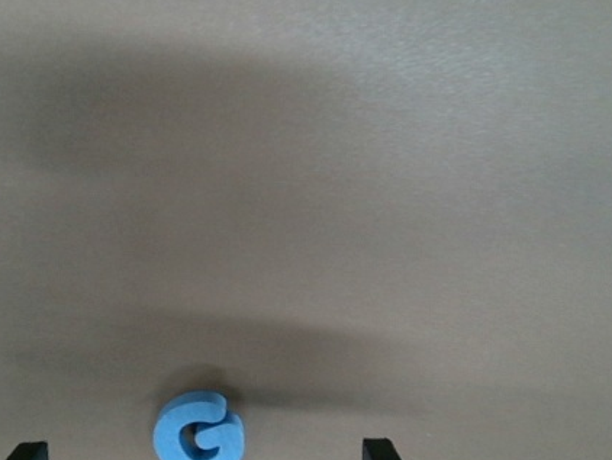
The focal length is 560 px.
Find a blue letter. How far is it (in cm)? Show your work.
Position in the image: (197, 436)
Opposite edges: (153, 435), (244, 435)
Size in the image = 244 - 153 = 91 px
Real size: about 3.2 cm
Distance = focal length * real size / size in the image = 560 * 3.2 / 91 = 19.7 cm
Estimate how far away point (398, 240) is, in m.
0.181
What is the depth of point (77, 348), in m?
0.197
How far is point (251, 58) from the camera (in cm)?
16.8
